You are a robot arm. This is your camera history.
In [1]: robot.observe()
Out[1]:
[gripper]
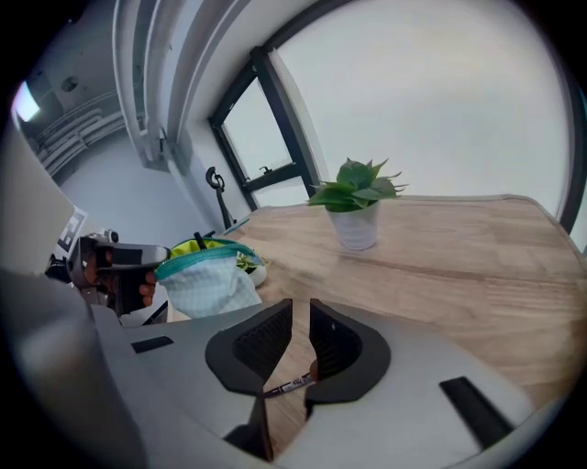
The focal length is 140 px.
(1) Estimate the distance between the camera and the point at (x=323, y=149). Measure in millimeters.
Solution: approx. 788 mm
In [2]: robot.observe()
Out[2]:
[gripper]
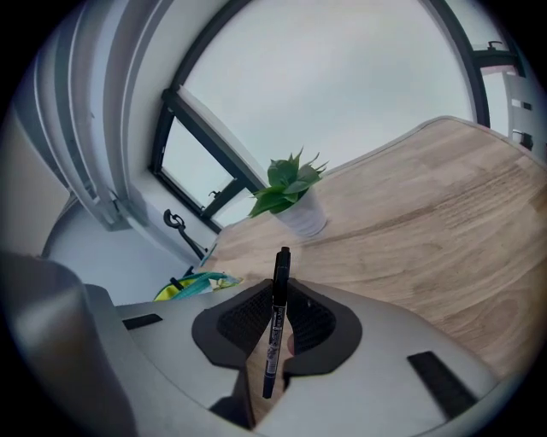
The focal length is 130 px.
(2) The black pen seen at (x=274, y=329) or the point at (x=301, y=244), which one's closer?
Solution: the black pen seen at (x=274, y=329)
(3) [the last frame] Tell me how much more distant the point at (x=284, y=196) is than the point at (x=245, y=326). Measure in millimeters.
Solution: approx. 129 mm
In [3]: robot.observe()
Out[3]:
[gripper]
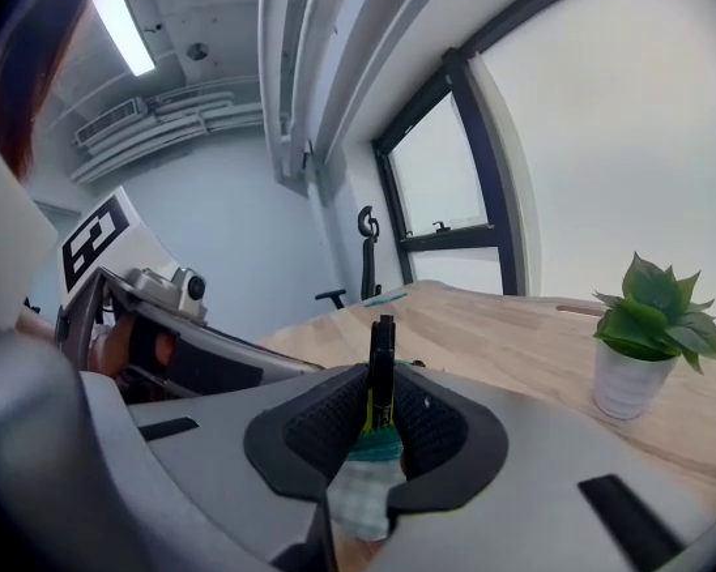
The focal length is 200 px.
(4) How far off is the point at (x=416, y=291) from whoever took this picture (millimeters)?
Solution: approx. 777 mm
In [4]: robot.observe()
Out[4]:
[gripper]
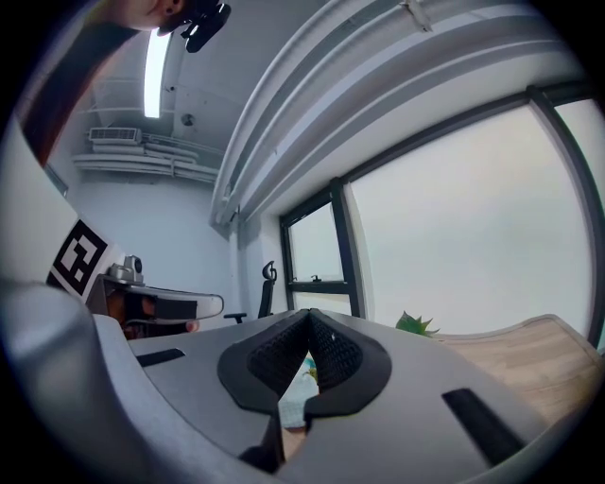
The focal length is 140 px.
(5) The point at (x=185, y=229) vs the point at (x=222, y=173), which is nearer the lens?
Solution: the point at (x=222, y=173)
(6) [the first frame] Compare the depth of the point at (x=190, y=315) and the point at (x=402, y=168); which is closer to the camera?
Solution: the point at (x=190, y=315)
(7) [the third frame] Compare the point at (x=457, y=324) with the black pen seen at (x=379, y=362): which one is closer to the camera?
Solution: the black pen seen at (x=379, y=362)
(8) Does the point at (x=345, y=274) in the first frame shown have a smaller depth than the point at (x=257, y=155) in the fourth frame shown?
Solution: yes
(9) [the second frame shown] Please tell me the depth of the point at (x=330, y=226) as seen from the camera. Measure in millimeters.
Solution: approx. 258 mm
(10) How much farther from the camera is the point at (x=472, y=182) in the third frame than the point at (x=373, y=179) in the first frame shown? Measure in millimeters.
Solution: 575 mm
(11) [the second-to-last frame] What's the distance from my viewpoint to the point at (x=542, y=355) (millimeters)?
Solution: approx. 235 mm
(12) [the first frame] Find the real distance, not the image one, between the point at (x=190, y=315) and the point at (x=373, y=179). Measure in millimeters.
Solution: approx. 331 mm
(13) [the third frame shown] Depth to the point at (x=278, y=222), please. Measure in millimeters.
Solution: approx. 2086 mm
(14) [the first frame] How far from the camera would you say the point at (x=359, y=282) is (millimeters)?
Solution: approx. 205 mm
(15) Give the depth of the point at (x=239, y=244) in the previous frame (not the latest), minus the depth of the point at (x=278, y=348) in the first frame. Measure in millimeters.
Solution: 1930 mm
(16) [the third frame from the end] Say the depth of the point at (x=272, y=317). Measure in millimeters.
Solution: approx. 100 mm
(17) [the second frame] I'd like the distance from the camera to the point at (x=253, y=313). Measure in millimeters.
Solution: approx. 80 mm
